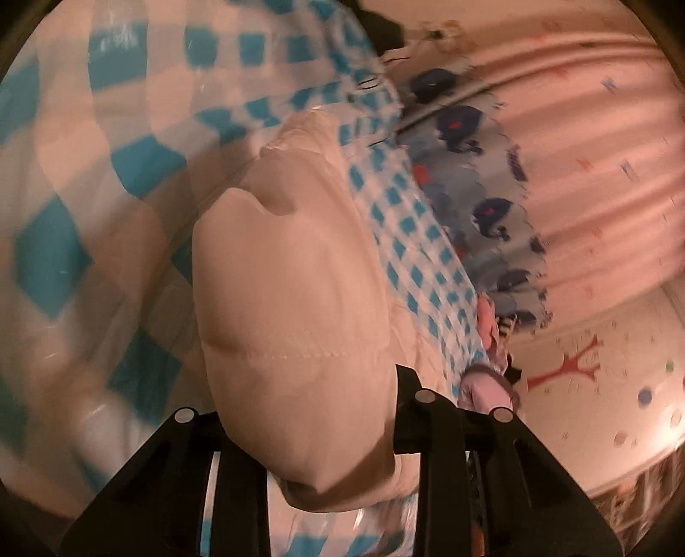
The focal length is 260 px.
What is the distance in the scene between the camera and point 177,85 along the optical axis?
0.16m

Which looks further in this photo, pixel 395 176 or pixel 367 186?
pixel 395 176

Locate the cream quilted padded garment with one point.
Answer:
[296,300]

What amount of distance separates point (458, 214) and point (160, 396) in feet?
4.05

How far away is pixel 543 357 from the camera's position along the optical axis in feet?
4.80

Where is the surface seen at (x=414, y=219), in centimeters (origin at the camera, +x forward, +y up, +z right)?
(76.9, 18.5, 22.4)

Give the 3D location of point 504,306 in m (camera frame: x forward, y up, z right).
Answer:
(1.424, -0.169, 1.026)

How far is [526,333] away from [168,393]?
2.02 metres

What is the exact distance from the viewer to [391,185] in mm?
694

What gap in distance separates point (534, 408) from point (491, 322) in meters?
0.86

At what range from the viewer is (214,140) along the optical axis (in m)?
0.21

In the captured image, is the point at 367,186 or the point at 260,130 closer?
the point at 260,130

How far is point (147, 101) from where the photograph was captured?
0.13 m

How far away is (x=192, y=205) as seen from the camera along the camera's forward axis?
18.6 centimetres

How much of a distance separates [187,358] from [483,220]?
1.28 metres

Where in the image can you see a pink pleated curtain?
(600, 150)

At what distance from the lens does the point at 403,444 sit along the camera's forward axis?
6.6 centimetres

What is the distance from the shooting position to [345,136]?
0.52 meters
